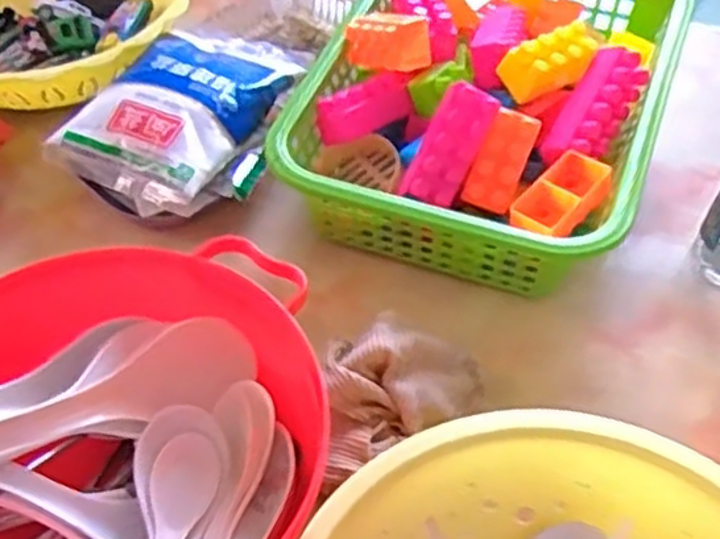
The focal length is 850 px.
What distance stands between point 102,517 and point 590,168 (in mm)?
346

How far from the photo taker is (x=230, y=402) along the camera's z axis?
450mm

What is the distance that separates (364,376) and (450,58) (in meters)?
0.237

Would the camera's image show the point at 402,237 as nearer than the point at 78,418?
No

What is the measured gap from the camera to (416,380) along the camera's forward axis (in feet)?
1.536

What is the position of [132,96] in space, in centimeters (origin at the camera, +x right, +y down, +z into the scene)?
(-15.8, -11.6, 59.3)

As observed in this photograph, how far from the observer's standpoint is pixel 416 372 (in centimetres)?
47.0

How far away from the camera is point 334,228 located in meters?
0.563

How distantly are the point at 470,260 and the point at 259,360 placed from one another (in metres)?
0.155

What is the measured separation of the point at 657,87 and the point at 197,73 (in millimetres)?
305

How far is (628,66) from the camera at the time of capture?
0.567 metres

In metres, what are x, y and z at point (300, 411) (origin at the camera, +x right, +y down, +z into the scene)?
(-0.032, 0.076, 0.440)

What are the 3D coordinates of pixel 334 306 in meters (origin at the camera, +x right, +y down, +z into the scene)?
(-0.018, 0.026, 0.545)

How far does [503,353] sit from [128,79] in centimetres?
32.3

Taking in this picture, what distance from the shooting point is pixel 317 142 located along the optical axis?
1.872ft

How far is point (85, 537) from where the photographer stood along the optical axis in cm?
40.1

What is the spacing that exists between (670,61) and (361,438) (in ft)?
1.073

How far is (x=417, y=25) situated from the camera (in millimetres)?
563

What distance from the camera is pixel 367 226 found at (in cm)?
53.6
